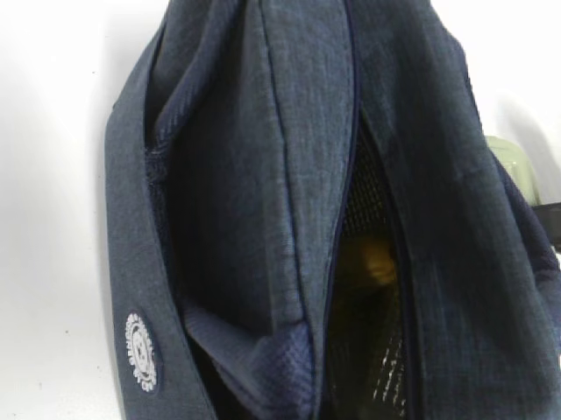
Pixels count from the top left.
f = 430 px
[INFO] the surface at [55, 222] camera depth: 22.9 centimetres
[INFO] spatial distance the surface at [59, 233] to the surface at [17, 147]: 5.1 centimetres
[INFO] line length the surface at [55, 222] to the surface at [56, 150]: 4.0 centimetres
